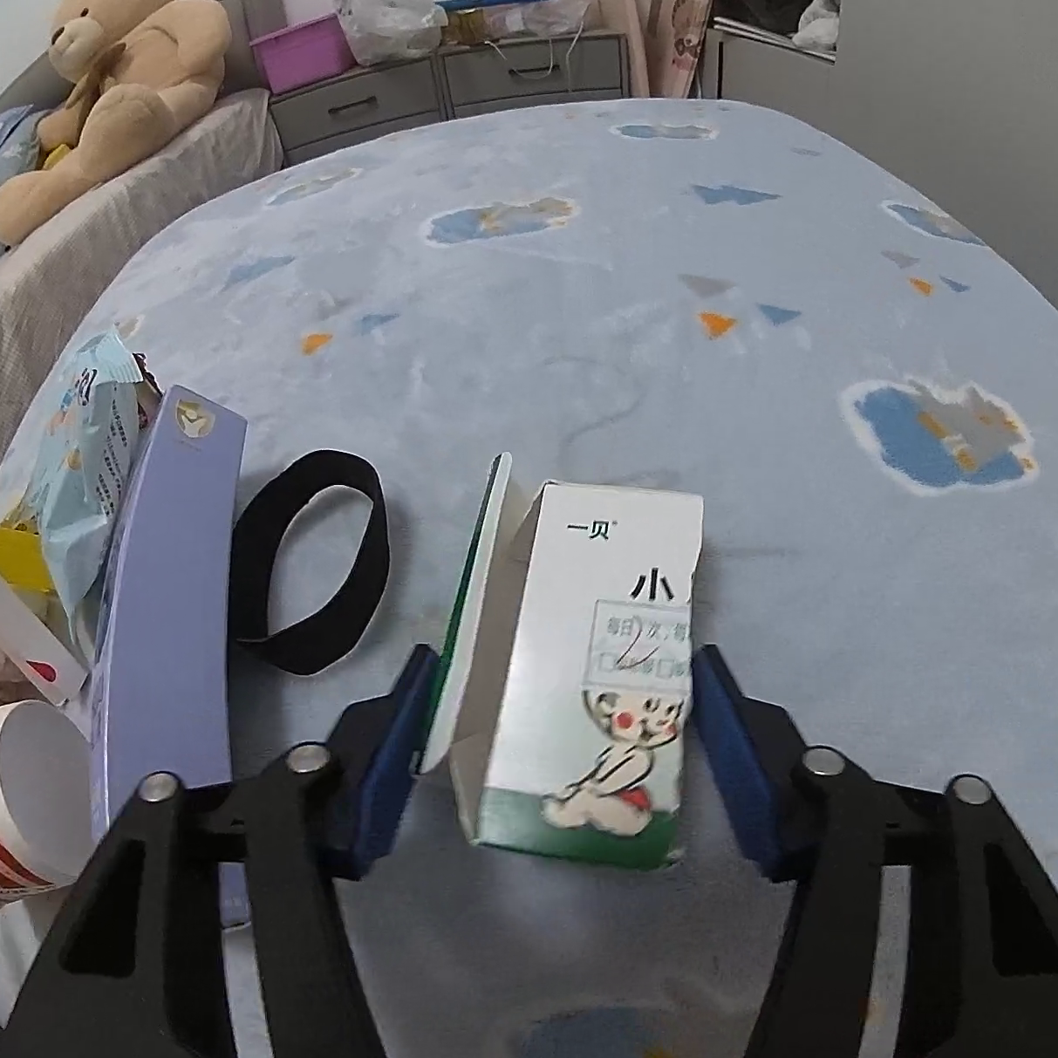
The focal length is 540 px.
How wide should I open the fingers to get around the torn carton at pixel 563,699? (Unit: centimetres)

Somewhere near 5.1 centimetres.

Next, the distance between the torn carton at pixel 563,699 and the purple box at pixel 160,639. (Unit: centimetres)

Close to 9.1 centimetres.

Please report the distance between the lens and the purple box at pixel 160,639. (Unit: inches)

Roughly 3.7 inches.

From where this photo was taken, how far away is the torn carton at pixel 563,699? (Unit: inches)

Approximately 3.9 inches.

